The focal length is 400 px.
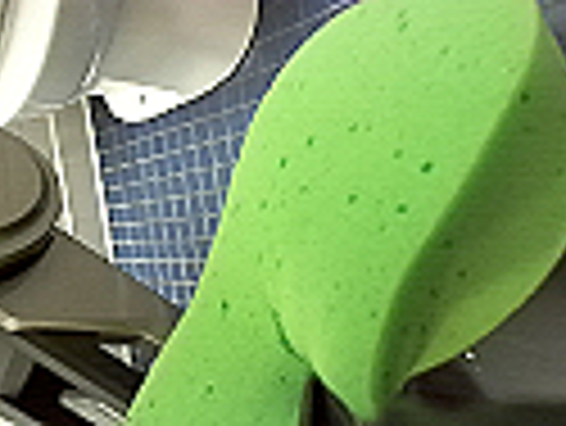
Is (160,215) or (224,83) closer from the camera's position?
(224,83)

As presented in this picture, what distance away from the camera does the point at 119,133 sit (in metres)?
1.06

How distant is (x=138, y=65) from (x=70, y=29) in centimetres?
20.0

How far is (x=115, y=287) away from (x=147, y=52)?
513 mm

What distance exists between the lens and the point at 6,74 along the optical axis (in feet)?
1.57

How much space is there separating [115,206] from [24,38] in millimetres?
724

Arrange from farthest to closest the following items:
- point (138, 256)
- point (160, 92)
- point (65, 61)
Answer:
point (138, 256) → point (160, 92) → point (65, 61)

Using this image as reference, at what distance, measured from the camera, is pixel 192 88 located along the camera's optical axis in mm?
805

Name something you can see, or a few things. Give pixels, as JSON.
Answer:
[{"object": "sponge", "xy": [405, 192]}]

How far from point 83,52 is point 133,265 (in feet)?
2.23

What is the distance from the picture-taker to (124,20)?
60.0cm

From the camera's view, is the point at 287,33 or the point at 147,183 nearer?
the point at 287,33

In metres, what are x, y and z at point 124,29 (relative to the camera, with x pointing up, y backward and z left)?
(0.284, -0.608, 0.246)

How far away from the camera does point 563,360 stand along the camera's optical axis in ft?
0.82

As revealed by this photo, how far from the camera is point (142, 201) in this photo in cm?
104.1

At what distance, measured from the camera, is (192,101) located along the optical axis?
2.878 ft

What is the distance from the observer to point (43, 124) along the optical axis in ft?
3.44

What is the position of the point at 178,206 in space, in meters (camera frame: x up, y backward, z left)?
(0.016, -0.952, 0.252)
